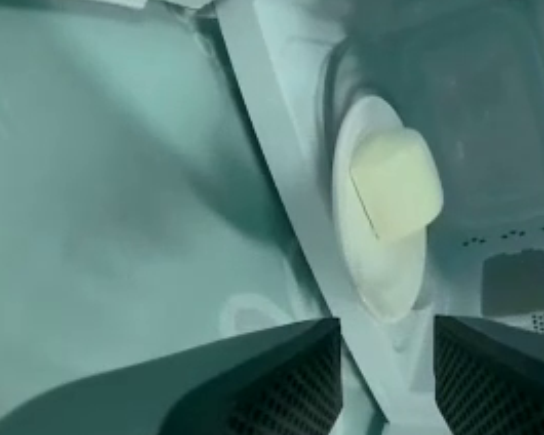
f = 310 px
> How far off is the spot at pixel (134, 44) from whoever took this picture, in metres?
Its depth is about 0.154 m.
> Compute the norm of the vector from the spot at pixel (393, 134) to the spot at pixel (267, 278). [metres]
Best guess: 0.119 m.
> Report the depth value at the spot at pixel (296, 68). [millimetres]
It's 174 mm away.
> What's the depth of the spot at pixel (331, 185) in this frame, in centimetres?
The depth is 18.2 cm.
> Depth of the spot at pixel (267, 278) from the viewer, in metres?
Approximately 0.204 m.
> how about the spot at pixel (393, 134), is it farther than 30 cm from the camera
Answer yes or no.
no
